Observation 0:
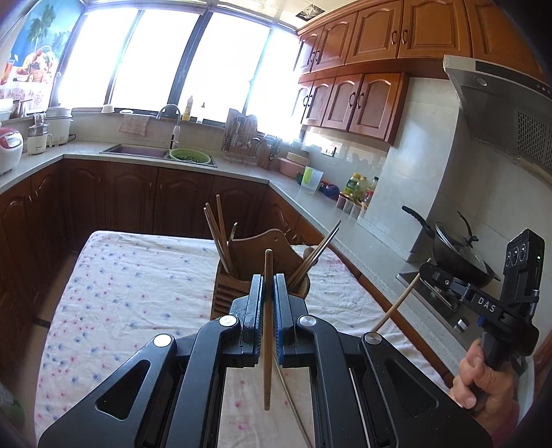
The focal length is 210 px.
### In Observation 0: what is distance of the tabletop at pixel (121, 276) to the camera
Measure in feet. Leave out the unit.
1.2

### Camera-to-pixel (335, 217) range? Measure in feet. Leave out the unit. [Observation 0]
3.4

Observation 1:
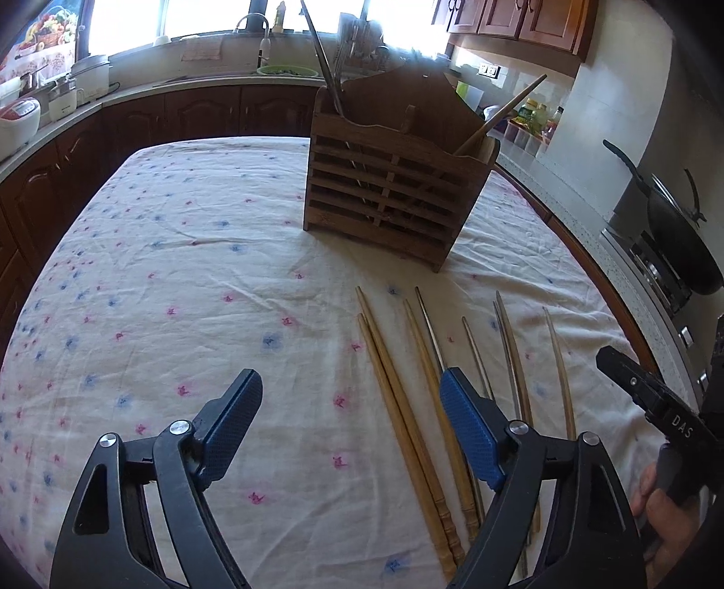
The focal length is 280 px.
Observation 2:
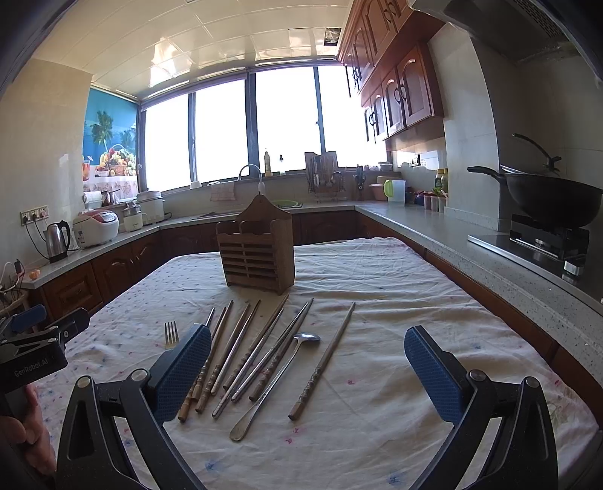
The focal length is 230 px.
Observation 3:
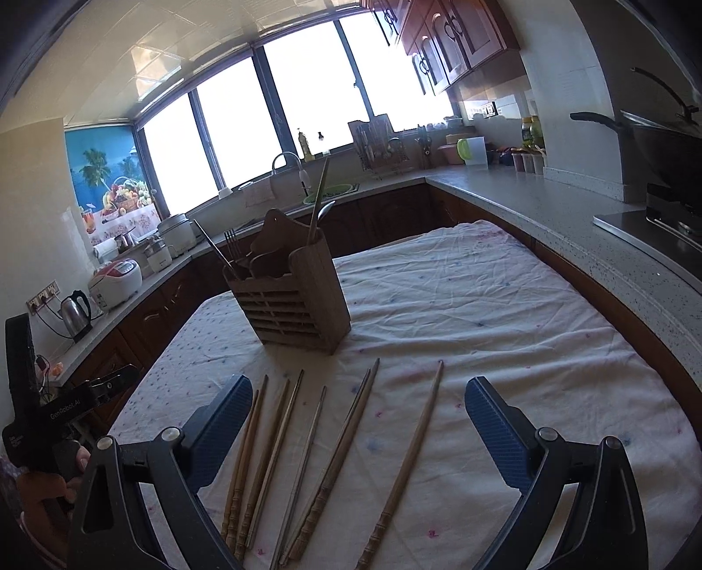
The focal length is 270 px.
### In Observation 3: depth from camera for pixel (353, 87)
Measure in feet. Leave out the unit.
5.0

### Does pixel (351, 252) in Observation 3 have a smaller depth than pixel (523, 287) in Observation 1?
no

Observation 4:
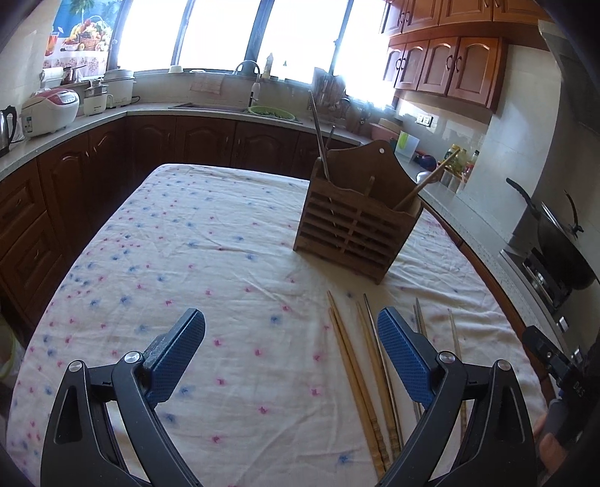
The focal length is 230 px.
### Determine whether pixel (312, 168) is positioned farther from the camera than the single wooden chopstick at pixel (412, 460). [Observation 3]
yes

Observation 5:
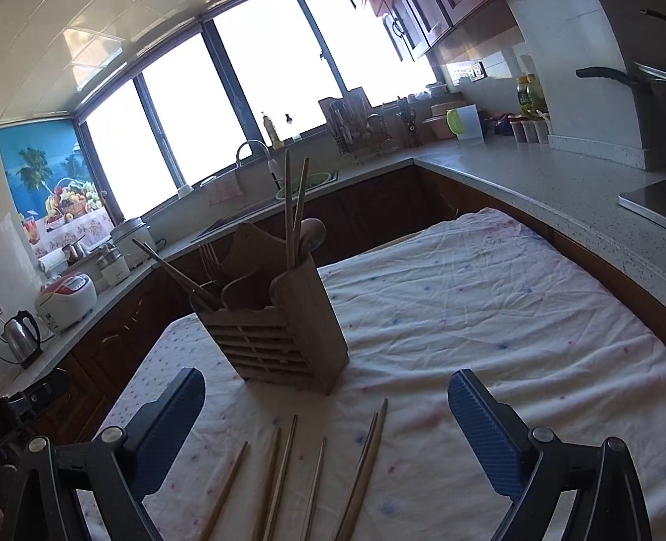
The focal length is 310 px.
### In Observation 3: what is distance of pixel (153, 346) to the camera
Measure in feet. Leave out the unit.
3.4

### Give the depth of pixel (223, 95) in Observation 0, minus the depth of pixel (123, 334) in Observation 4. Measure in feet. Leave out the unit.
4.8

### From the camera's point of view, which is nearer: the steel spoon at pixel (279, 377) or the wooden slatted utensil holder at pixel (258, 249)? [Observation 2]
steel spoon

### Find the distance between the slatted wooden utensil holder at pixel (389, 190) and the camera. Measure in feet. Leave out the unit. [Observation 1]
0.7

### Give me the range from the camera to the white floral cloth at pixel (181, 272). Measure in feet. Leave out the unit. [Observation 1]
0.7

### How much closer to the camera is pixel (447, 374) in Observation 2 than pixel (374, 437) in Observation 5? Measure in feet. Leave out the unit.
0.6

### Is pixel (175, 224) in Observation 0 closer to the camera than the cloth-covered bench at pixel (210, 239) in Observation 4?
no

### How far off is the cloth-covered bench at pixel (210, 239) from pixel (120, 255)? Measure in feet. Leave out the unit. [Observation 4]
0.4

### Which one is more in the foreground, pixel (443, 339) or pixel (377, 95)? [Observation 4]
pixel (443, 339)

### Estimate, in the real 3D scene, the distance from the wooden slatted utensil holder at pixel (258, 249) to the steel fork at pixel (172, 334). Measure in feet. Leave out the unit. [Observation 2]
0.7

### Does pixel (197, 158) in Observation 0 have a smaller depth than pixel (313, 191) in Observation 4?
no

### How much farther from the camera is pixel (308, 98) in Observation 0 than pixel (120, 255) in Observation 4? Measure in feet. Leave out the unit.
4.1

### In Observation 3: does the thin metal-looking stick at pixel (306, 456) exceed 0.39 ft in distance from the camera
yes

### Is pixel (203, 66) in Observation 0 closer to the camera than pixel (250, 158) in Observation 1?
no

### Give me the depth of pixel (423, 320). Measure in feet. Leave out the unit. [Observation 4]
0.9

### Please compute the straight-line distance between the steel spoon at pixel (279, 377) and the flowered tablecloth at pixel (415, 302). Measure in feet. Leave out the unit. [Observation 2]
0.8

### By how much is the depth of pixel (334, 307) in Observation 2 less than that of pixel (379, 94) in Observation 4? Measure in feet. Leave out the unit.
3.9

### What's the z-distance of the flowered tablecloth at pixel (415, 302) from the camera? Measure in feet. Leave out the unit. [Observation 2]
1.1

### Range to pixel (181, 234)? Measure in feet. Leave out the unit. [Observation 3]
5.4

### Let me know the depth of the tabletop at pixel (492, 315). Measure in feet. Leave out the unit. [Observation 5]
1.0

